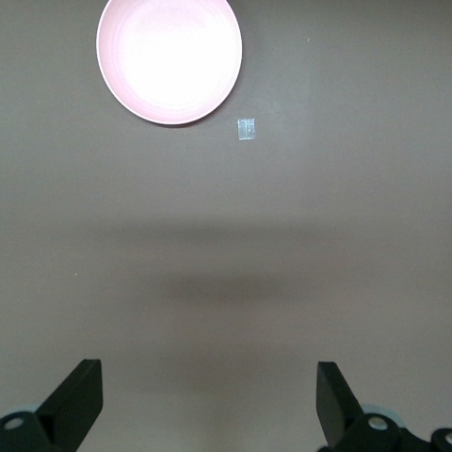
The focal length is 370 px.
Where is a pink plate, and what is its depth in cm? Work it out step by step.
Pixel: (169, 54)
Opposite edges: (99, 62), (240, 62)
Apparent span = 240 - 99 = 141 px
Actual span ~ 19.4 cm
Depth = focal length * actual span / apparent span = 370 * 19.4 / 141 = 50.9 cm
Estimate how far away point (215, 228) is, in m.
0.565
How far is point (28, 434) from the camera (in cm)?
9.8
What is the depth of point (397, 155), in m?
0.547
